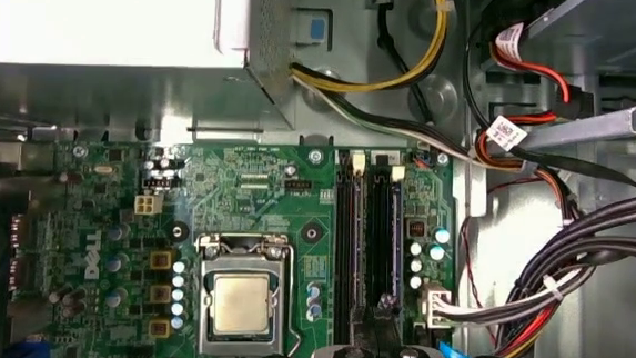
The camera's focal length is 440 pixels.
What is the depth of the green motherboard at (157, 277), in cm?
24.3
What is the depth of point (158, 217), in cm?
24.5
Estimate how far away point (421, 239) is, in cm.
24.6
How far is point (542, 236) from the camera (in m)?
0.269
